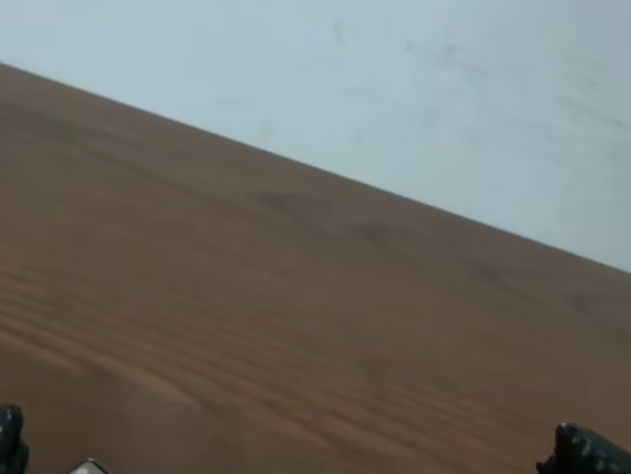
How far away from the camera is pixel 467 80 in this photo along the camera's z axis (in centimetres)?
57.8

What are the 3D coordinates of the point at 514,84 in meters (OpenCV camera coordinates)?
(0.185, -0.143, 0.579)

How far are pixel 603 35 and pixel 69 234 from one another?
1.579ft

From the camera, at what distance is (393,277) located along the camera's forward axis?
19.37 inches

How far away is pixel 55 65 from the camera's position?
1.935 feet

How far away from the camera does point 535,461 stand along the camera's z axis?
0.365m

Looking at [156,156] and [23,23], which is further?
[23,23]

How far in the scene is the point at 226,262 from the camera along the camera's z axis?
0.433 metres

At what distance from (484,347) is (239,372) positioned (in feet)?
0.639

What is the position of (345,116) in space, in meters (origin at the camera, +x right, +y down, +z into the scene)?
(0.029, -0.117, 0.601)

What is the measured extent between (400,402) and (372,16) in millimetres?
350

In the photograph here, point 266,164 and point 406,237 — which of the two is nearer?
point 406,237

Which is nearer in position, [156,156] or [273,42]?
[156,156]

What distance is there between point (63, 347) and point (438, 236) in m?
0.369

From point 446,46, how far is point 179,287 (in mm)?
338

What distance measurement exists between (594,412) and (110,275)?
337 millimetres

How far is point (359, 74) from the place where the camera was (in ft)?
1.905

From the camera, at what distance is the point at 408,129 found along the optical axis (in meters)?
0.605

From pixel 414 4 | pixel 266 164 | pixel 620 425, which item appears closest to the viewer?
pixel 620 425

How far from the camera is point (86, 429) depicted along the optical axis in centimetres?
28.3

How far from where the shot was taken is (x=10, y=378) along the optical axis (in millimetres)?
292

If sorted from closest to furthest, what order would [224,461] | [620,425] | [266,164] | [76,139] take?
[224,461]
[620,425]
[76,139]
[266,164]

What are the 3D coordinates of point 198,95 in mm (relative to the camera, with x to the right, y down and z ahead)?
(-114, -137, 597)
